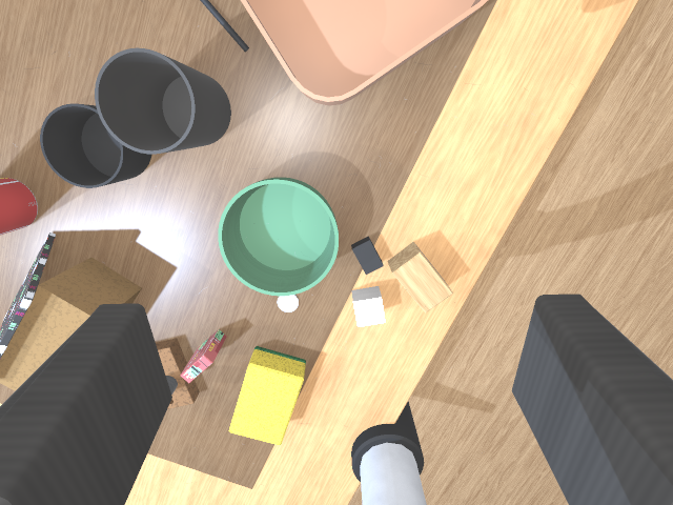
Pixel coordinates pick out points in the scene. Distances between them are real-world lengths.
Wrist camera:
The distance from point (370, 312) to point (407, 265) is 6.6 centimeters.
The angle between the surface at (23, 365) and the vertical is 90 deg.
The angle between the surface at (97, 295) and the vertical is 0 deg.
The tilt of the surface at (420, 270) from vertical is 90 deg.
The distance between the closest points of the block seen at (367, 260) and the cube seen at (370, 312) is 2.2 centimeters.
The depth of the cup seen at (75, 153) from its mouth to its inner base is 5.4 centimeters.
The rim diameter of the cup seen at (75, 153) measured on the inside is 6.6 centimeters.
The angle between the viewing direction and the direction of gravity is 17 deg.
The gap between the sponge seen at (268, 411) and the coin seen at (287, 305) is 5.2 centimeters.
